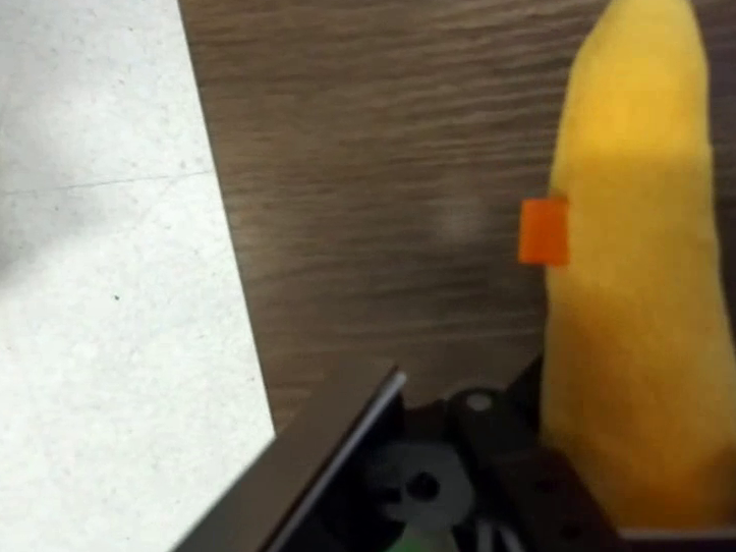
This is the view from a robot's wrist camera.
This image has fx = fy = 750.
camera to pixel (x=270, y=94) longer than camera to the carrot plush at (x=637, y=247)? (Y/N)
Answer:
Y
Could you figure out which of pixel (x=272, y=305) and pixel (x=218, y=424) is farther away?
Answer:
Pixel (x=218, y=424)
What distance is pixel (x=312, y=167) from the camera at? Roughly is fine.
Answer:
~7 inches
